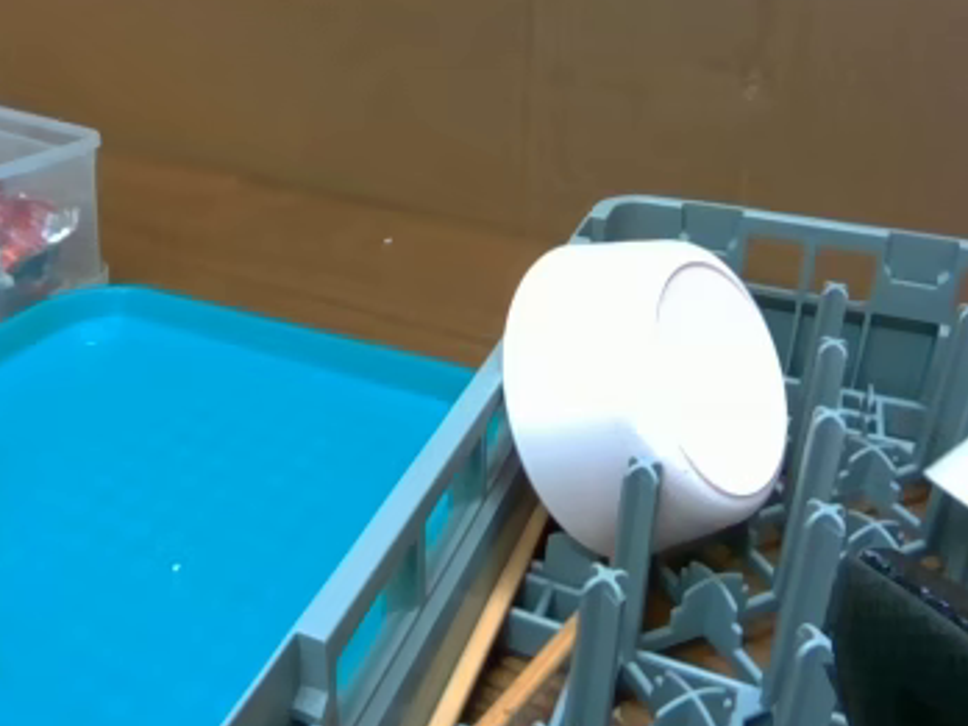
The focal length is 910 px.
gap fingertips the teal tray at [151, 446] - 14.4 inches
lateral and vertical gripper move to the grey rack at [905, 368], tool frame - 9.5 inches right / 6.2 inches down
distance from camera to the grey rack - 17.3 inches
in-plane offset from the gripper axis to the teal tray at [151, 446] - 4.9 inches left / 7.5 inches down
